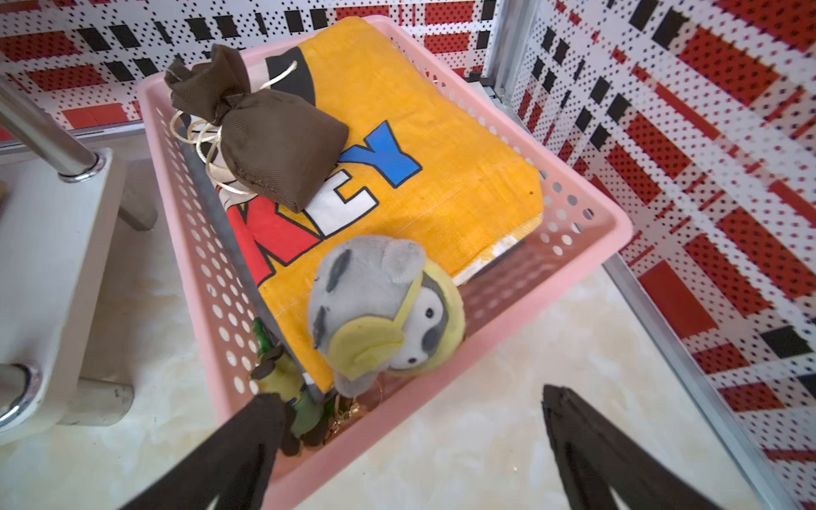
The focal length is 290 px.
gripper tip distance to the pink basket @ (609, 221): 18.4cm
